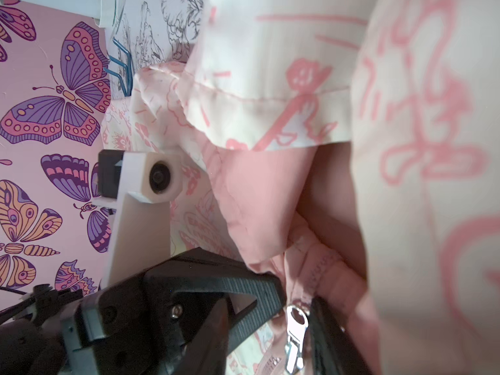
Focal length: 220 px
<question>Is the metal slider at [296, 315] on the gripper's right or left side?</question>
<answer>right</answer>
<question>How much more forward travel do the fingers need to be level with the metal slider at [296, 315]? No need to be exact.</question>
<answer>0.01m</answer>
